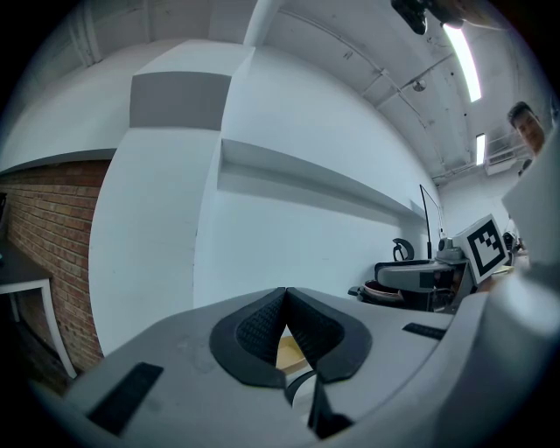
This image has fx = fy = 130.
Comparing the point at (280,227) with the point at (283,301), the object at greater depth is the point at (280,227).
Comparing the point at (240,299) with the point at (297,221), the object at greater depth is the point at (297,221).
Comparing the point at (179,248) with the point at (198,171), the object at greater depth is the point at (198,171).
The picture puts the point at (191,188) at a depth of 33.3 centimeters.
